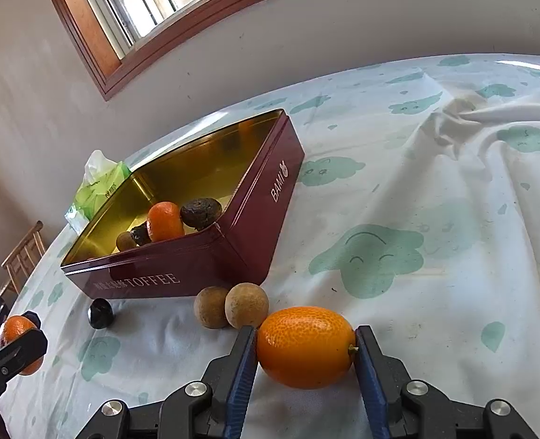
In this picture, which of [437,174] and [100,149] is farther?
[100,149]

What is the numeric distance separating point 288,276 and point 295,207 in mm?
70

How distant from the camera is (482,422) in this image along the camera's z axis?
0.161 ft

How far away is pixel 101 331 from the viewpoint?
218 mm

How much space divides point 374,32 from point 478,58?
234mm

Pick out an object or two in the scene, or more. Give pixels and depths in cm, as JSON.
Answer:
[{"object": "cloud-print tablecloth", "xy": [495, 222], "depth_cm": 12.2}, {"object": "small oval orange fruit", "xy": [307, 346], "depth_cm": 9.7}]

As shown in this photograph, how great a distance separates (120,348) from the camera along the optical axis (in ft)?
0.619

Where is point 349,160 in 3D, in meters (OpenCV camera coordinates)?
(0.068, -0.053, 0.242)

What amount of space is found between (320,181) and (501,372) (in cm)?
19.2

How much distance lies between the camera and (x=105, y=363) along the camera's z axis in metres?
0.184

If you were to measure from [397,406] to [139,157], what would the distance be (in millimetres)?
796

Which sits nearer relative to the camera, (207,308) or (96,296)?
(207,308)

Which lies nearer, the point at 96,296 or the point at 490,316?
the point at 490,316

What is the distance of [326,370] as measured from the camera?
3.73 inches

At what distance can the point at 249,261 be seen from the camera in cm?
16.8

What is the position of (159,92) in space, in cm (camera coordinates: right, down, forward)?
(-34.7, -40.0, 79.6)

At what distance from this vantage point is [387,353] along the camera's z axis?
10.6cm

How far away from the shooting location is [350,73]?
0.479 metres
